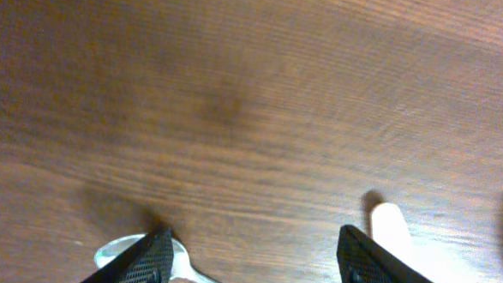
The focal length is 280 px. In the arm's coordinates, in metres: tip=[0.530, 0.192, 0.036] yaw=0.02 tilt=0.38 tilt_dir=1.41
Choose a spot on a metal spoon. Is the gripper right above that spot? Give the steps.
Metal spoon: at (182, 270)
Spot straight below the gripper: (249, 205)
Gap right in the picture ≈ -0.032 m
Gap up in the picture ≈ -0.032 m
Picture right, in the arm's axes = (cos(yaw), sin(yaw)) = (cos(0.02), sin(0.02)) = (1.000, 0.020)
Picture up, in the arm's axes = (-sin(yaw), cos(yaw)) = (-0.020, 1.000)
Move = gap right · picture right + gap up · picture up = -0.032 · (1.000, 0.020) + (-0.032) · (-0.020, 1.000) = (-0.031, -0.033) m
New position = tip + move = (0.530, 0.192) + (-0.031, -0.033) = (0.499, 0.159) m
Length of the move = √((-0.031)² + (-0.033)²) = 0.045 m
Lined up (within 0.02 m)? 0.045 ≥ 0.02, so no
